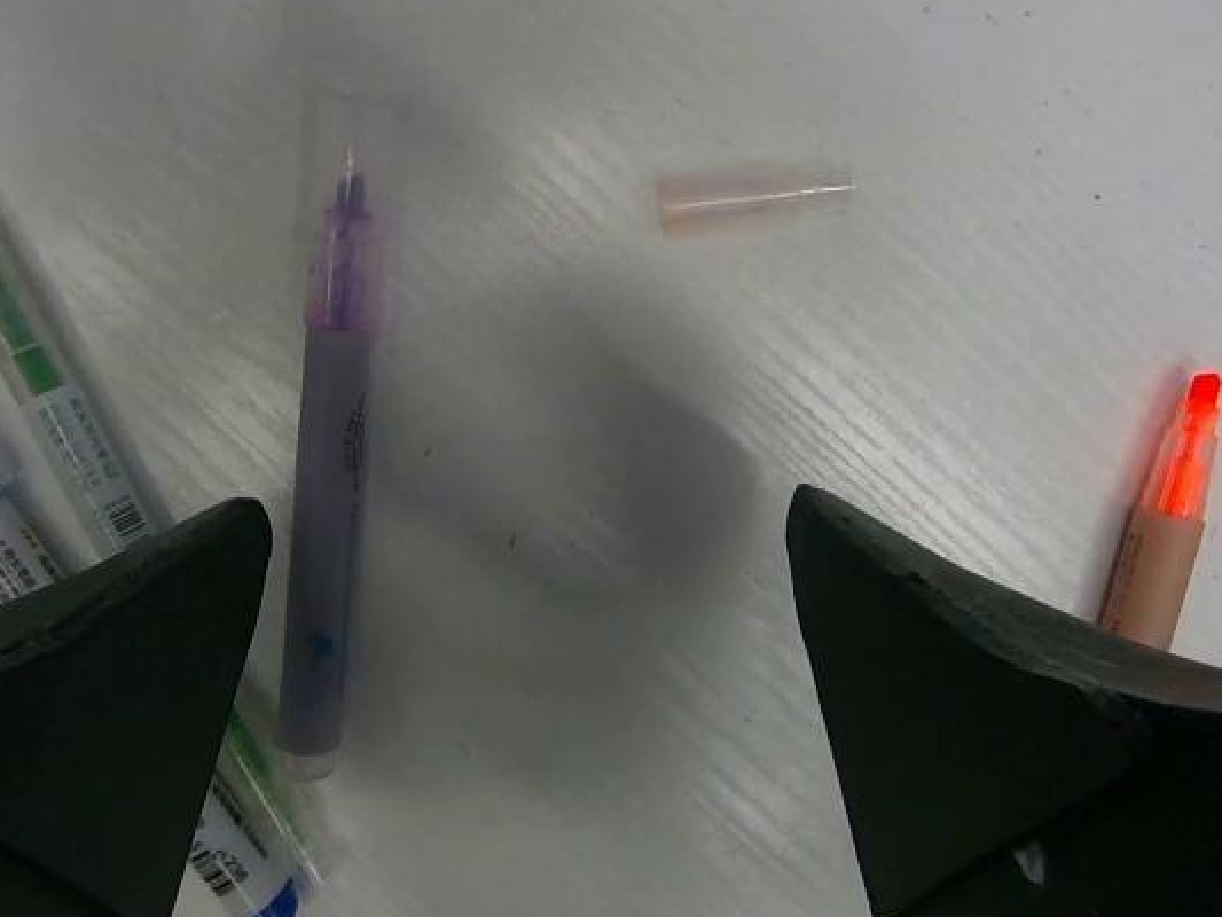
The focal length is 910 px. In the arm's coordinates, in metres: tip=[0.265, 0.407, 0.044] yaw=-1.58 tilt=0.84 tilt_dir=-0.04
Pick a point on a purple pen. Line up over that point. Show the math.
Purple pen: at (356, 134)
Spot straight below the gripper: (525, 504)
Error right in the picture: about -0.028 m
Error up in the picture: about 0.065 m
Picture right, in the arm's axes = (cos(yaw), sin(yaw)) = (cos(-1.58), sin(-1.58)) = (-0.009, -1.000)
Picture up, in the arm's axes = (-sin(yaw), cos(yaw)) = (1.000, -0.009)
Move = error right * picture right + error up * picture up = -0.028 * (-0.009, -1.000) + 0.065 * (1.000, -0.009) = (0.065, 0.027) m
New position = tip + move = (0.265, 0.407) + (0.065, 0.027) = (0.330, 0.434) m
Distance to move = sqrt(0.065^2 + 0.027^2) = 0.070 m
Lined up already (within 0.02 m)? 0.070 >= 0.02, so no
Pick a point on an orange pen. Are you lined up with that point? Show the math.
Orange pen: at (1152, 569)
Spot straight below the gripper: (525, 504)
Error right in the picture: about 0.113 m
Error up in the picture: about -0.013 m
Picture right, in the arm's axes = (cos(yaw), sin(yaw)) = (cos(-1.58), sin(-1.58)) = (-0.009, -1.000)
Picture up, in the arm's axes = (-sin(yaw), cos(yaw)) = (1.000, -0.009)
Move = error right * picture right + error up * picture up = 0.113 * (-0.009, -1.000) + (-0.013) * (1.000, -0.009) = (-0.014, -0.113) m
New position = tip + move = (0.265, 0.407) + (-0.014, -0.113) = (0.251, 0.294) m
Distance to move = sqrt((-0.014)^2 + (-0.113)^2) = 0.114 m
Lined up (within 0.02 m)? 0.114 >= 0.02, so no
